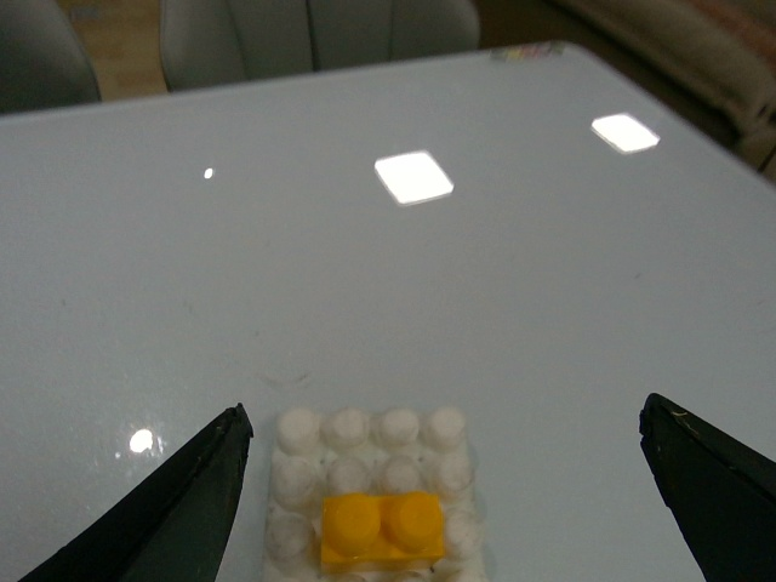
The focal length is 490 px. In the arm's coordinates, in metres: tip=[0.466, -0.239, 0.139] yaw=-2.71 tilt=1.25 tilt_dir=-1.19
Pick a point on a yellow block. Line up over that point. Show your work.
Yellow block: at (389, 532)
Where the gripper would land: (352, 574)
Error right in the picture ≈ 0.016 m
Error up in the picture ≈ 0.017 m
Picture right, in the arm's axes = (cos(yaw), sin(yaw)) = (cos(-2.71), sin(-2.71)) = (-0.908, -0.418)
Picture up, in the arm's axes = (-sin(yaw), cos(yaw)) = (0.418, -0.908)
Move = error right × picture right + error up × picture up = 0.016 × (-0.908, -0.418) + 0.017 × (0.418, -0.908) = (-0.007, -0.022) m
Target = tip + move = (0.466, -0.239) + (-0.007, -0.022) = (0.459, -0.261) m
Length of the move = √((-0.007)² + (-0.022)²) = 0.023 m
Lined up already (within 0.02 m)? 0.023 ≥ 0.02, so no
